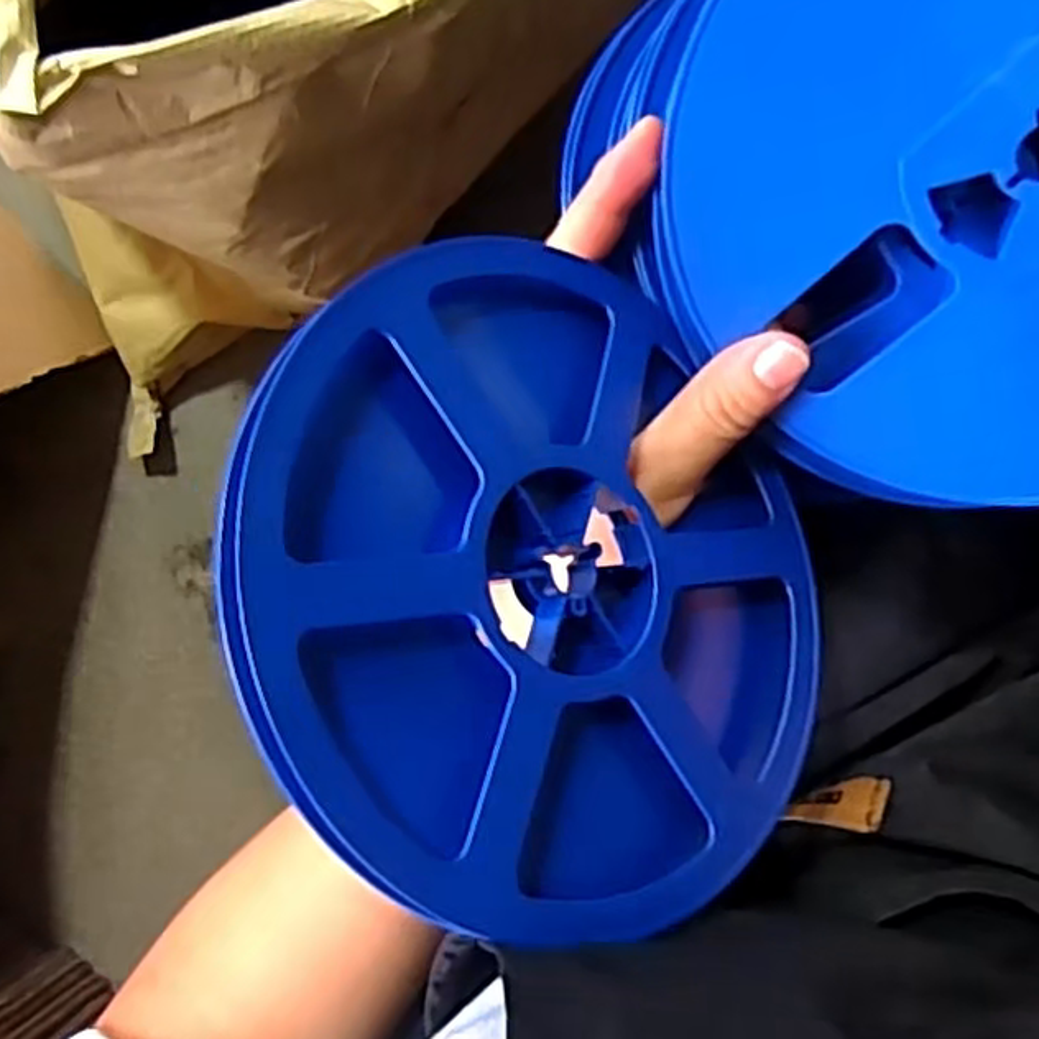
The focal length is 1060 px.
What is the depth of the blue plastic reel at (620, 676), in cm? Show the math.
Edge pixels: (508, 236), (508, 947)
Actual size ≈ 18.2 cm
Size in pixels = 947 − 236 = 711 px
Distance from the camera = focal length × actual size / size in pixels = 1060 × 18.2 / 711 = 27.1 cm
